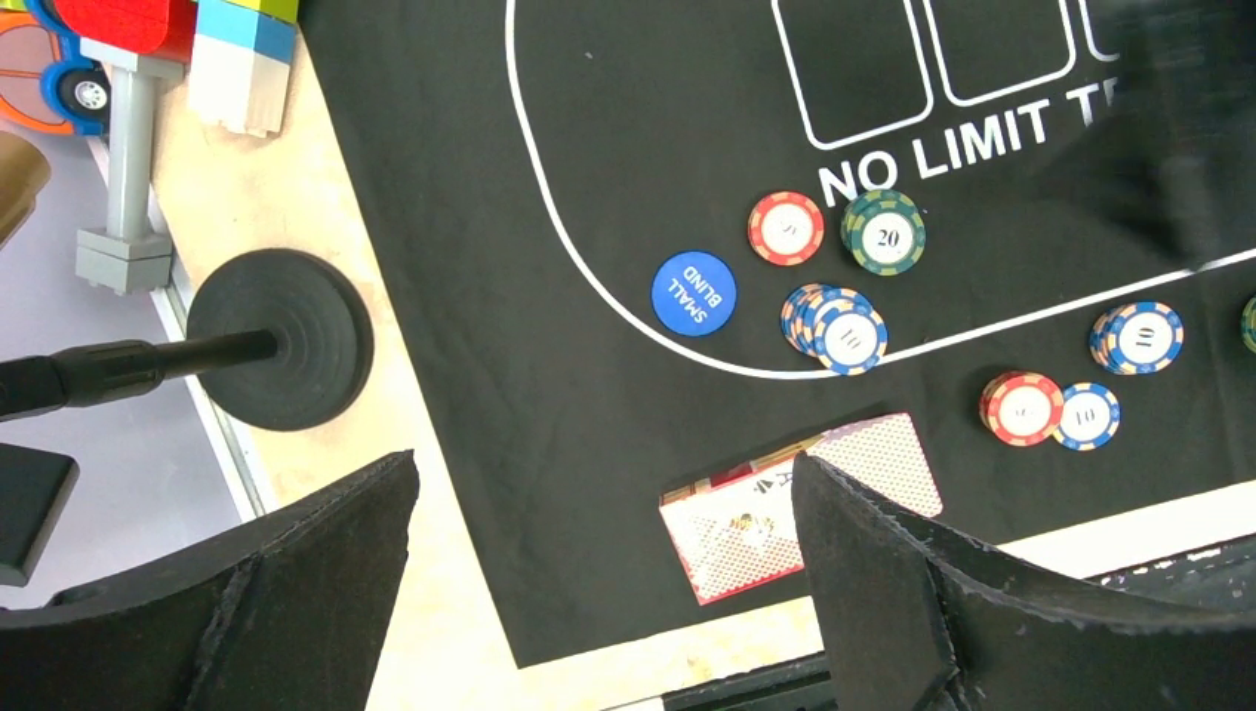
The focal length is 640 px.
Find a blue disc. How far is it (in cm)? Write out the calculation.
Location: (695, 285)
Opposite edges: (652, 294), (736, 294)
Size in the image = 736 - 652 = 84 px
Actual size ≈ 4.9 cm
Depth = focal length × actual size / size in the image = 640 × 4.9 / 84 = 37.3 cm
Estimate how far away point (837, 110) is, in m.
0.355
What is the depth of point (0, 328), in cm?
34.6
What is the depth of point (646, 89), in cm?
35.9
